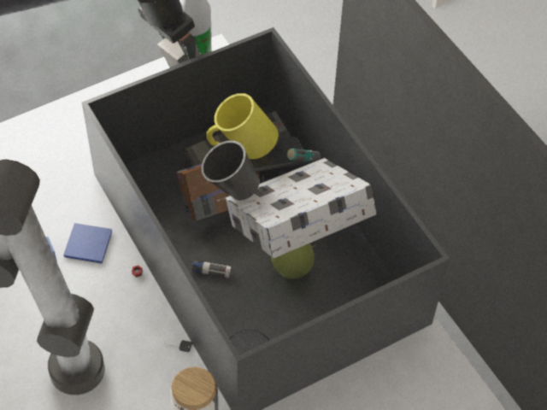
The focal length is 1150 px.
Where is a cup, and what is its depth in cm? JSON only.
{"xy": [231, 170], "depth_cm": 206.5}
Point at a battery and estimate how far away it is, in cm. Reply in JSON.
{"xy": [303, 155], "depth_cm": 212.9}
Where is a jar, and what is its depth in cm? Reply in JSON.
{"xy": [194, 390], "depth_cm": 184.3}
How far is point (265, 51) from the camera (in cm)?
224.3
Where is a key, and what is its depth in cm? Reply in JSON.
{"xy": [181, 345], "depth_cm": 205.4}
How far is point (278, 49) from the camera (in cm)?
221.5
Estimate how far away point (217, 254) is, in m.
2.168
